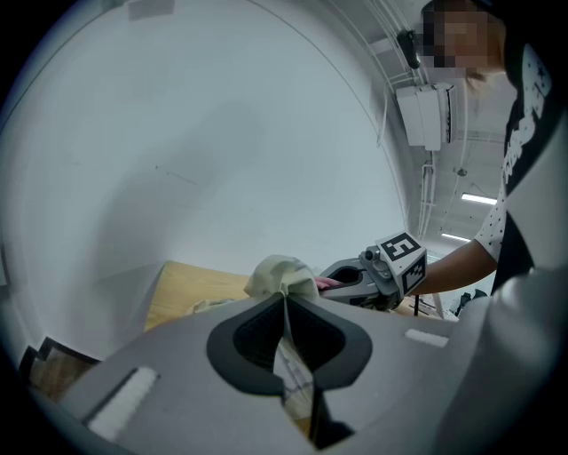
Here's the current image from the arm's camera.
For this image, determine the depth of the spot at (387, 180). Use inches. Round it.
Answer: 51
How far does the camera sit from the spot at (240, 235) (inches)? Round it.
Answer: 18
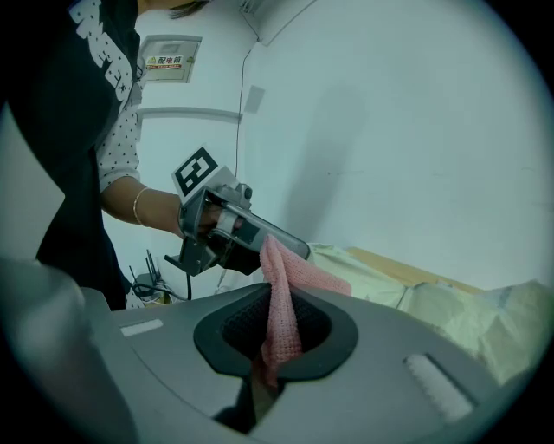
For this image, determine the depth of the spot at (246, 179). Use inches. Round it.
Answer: 40
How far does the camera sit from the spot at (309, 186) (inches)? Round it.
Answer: 21
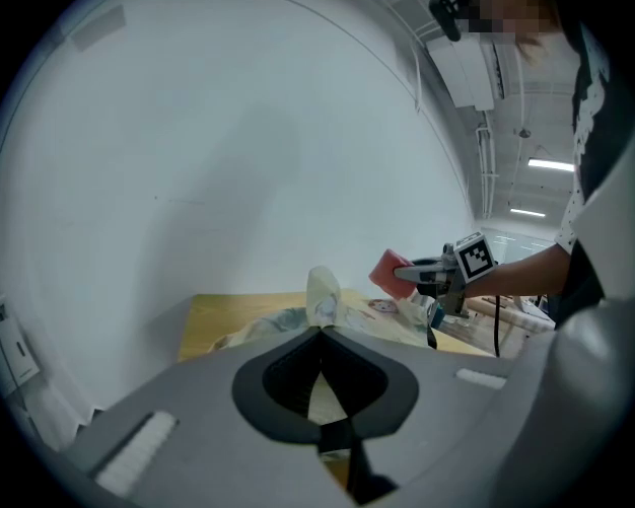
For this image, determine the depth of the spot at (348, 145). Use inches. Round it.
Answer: 21
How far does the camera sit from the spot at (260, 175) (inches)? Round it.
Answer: 16
